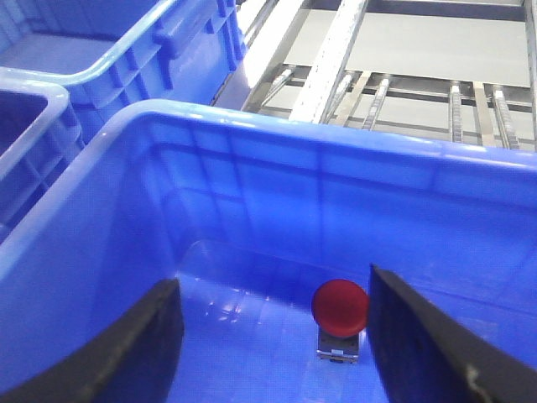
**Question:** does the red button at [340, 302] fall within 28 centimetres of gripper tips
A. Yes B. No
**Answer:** A

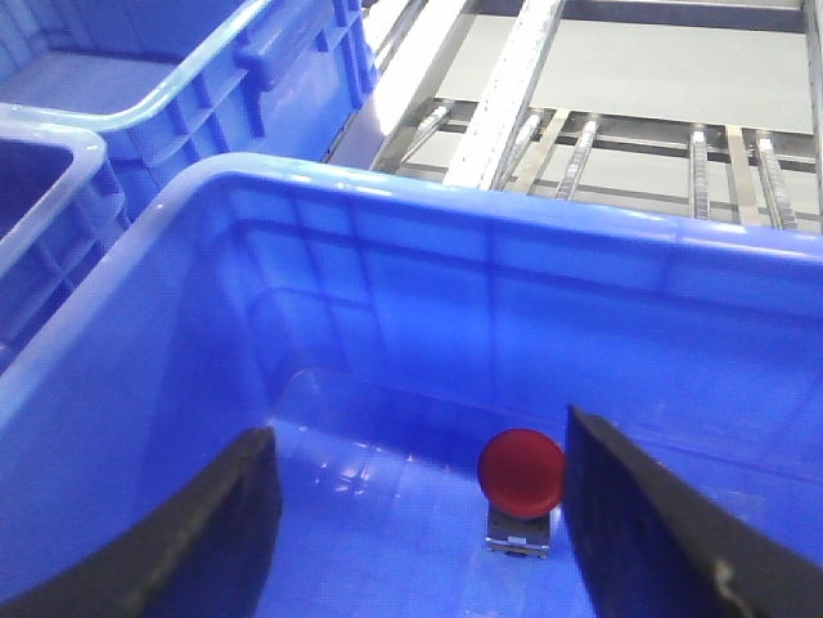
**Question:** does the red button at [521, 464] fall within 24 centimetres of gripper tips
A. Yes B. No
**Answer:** A

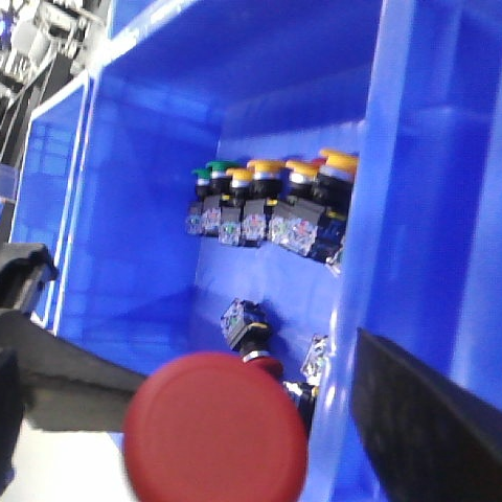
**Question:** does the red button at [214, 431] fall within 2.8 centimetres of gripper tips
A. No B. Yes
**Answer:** B

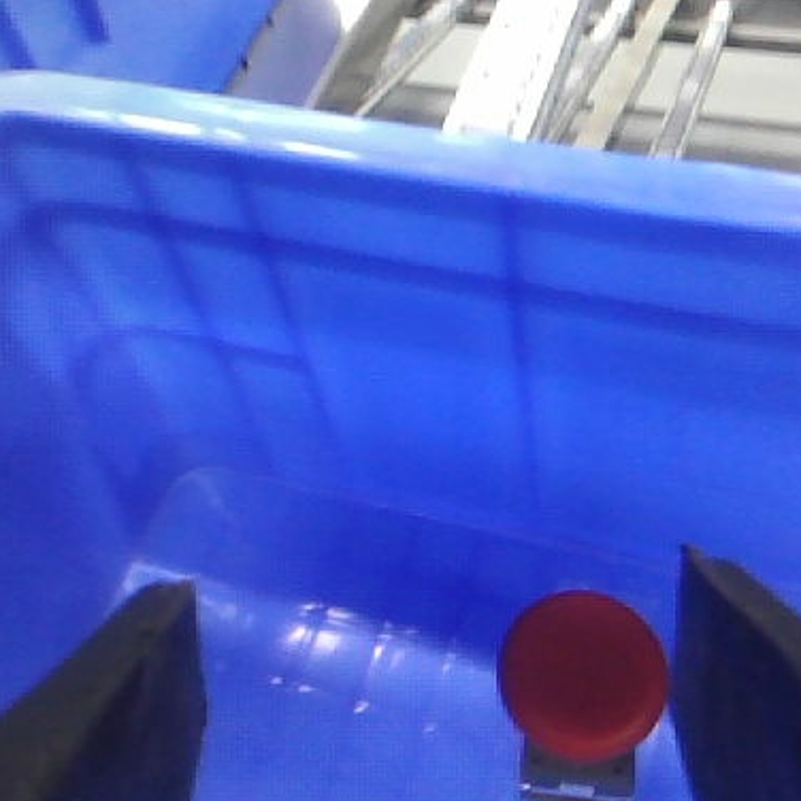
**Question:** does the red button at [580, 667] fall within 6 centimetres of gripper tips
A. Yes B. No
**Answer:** B

